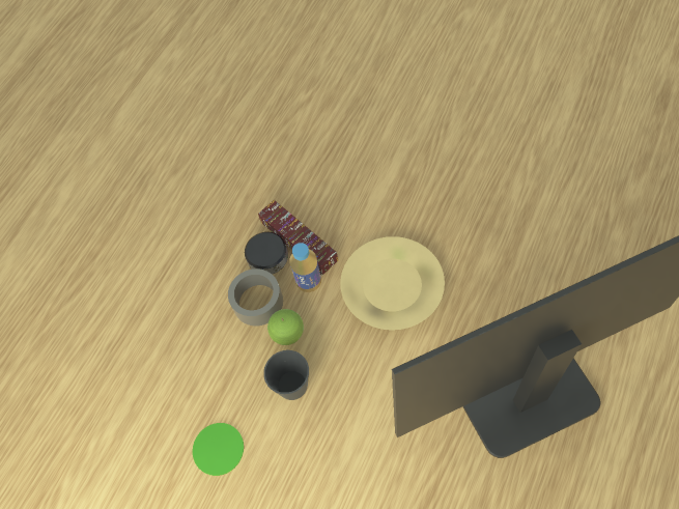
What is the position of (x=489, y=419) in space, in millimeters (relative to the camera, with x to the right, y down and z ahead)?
(262, 287, 1217)

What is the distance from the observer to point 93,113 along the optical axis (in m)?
1.644

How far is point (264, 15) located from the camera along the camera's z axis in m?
1.751

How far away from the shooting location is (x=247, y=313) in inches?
51.58

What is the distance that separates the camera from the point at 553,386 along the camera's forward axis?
1.148 meters

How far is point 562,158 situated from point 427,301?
44.2cm

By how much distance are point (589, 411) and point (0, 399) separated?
42.75 inches

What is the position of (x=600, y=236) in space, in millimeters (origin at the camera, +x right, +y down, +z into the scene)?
(513, -35, 1378)

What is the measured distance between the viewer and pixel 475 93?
157.4cm

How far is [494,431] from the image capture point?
120.7 cm

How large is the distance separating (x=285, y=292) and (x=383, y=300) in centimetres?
19.4

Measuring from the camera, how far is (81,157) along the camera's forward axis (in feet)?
5.199

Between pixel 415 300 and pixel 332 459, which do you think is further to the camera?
pixel 415 300

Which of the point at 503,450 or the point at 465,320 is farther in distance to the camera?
the point at 465,320

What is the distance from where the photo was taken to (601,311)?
3.267 ft

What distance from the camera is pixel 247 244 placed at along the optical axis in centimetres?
139.9

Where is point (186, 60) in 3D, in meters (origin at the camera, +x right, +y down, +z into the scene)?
(-0.376, -0.475, 1.700)

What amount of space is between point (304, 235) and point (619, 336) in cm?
62.0

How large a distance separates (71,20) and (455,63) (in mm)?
1000

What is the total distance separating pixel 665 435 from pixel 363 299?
57.4cm
